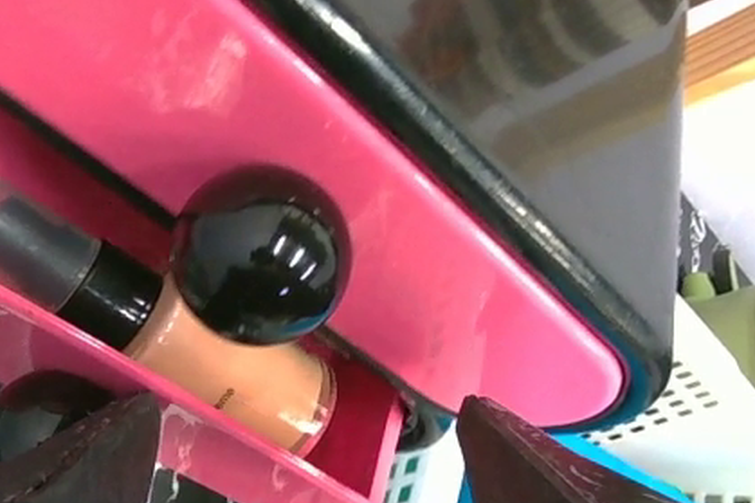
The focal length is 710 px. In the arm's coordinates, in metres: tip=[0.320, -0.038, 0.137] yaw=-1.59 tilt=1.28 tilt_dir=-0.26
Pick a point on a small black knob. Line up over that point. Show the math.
Small black knob: pixel (260, 264)
Spot straight below the gripper: (260, 426)
Error right in the image ≈ -0.036 m
Error up in the image ≈ 0.014 m
Image right, in the arm's axes = (cos(yaw), sin(yaw)) = (cos(-1.59), sin(-1.59)) = (-0.019, -1.000)
Image up, in the arm's axes = (-sin(yaw), cos(yaw)) = (1.000, -0.019)
Move = error right × image right + error up × image up = -0.036 × (-0.019, -1.000) + 0.014 × (1.000, -0.019) = (0.015, 0.036) m
Target = tip + move = (0.320, -0.038) + (0.015, 0.036) = (0.335, -0.002) m
Distance to move = √(0.015² + 0.036²) = 0.039 m
Lined up before moving (within 0.02 m)? 0.039 ≥ 0.02, so no
